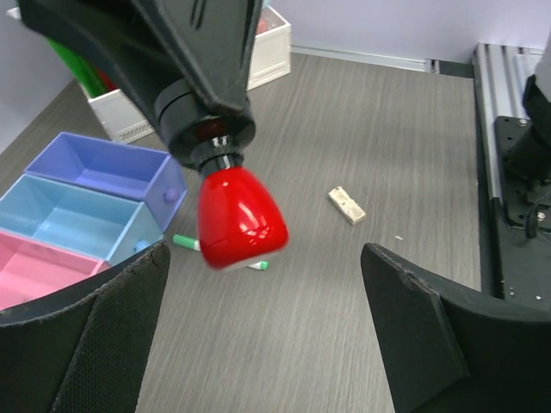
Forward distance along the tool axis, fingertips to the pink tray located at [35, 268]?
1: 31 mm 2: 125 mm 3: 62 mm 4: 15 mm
2
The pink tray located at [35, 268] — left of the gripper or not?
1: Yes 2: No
1
